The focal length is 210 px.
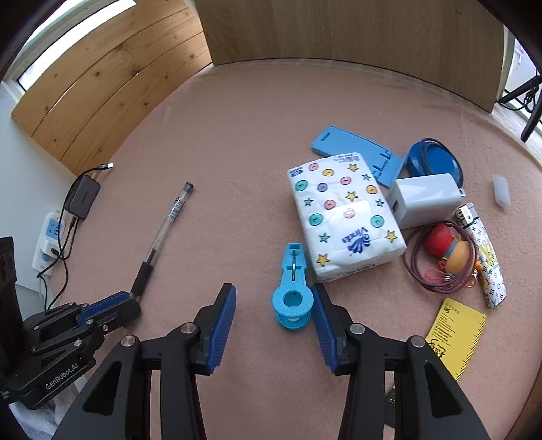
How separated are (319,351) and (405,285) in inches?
2.67

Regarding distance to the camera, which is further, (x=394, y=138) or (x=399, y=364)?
(x=394, y=138)

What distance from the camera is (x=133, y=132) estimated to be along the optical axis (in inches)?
11.61

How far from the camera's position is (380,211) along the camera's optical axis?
0.106 m

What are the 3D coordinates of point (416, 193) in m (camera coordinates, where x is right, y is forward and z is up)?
(0.083, 0.097, 0.024)

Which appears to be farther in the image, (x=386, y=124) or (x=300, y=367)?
(x=386, y=124)

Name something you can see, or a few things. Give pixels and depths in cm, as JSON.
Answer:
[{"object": "blue clip", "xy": [292, 290], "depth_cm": 10.2}, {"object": "white charger", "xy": [423, 200], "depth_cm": 9.5}, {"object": "pink tabletop", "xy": [257, 128], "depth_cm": 19.8}, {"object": "tissue pack", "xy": [342, 217], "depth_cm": 11.0}]

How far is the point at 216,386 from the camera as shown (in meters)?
0.113

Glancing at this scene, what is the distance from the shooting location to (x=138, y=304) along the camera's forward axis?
0.145 meters

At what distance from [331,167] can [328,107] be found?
0.379 feet

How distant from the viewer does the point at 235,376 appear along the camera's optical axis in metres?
0.114

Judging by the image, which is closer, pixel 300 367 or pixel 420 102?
pixel 300 367

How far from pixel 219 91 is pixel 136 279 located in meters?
0.287

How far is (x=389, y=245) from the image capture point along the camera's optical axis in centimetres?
9.9

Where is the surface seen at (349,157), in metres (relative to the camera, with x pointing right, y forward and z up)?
(0.051, 0.125, 0.051)

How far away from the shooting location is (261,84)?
240mm

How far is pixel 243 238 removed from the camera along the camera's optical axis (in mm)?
152

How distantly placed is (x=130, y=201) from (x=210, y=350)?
0.725 feet
